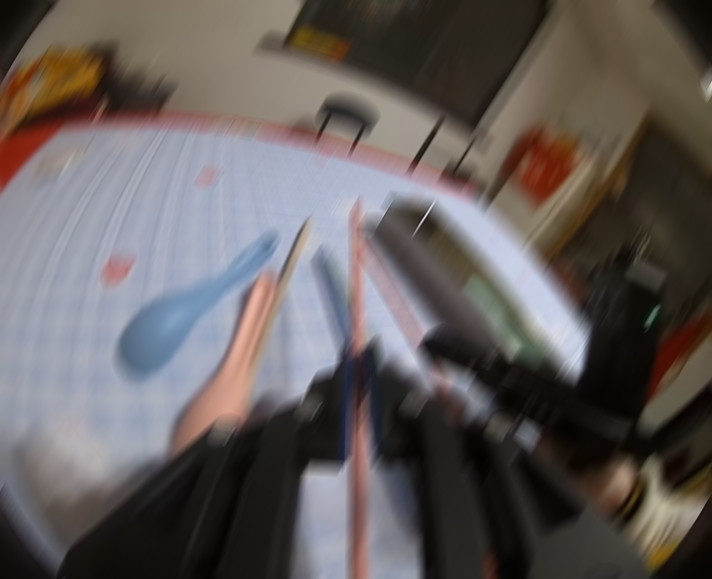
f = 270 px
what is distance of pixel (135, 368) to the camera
In this image, the depth of pixel (135, 368) is roughly 109 mm.
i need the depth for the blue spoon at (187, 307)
The depth of the blue spoon at (187, 307) is 141 mm.
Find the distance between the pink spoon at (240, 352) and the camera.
From the lens, the pink spoon at (240, 352) is about 150 mm away.
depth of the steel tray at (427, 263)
The distance from the camera to the steel tray at (427, 263) comes out to 277 mm.
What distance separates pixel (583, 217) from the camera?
The depth of pixel (583, 217) is 1581 mm.
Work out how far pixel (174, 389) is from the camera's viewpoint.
Looking through the camera, pixel (174, 389) is about 118 mm away.
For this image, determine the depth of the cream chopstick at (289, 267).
From the look of it, the cream chopstick at (289, 267) is 221 mm from the camera.
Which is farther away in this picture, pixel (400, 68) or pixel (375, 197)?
Between pixel (400, 68) and pixel (375, 197), the object deeper in the scene is pixel (400, 68).
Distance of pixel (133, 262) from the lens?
From the lens, pixel (133, 262) is about 152 mm away.
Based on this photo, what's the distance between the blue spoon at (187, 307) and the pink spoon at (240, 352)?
The blue spoon at (187, 307) and the pink spoon at (240, 352) are 43 mm apart.
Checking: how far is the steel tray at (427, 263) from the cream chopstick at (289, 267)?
The distance from the steel tray at (427, 263) to the cream chopstick at (289, 267) is 140 mm.
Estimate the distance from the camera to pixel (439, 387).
The distance between the lens and pixel (439, 387) is 190 mm.
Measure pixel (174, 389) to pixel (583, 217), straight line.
Between pixel (174, 389) and pixel (583, 217), the distance is 2486 mm.
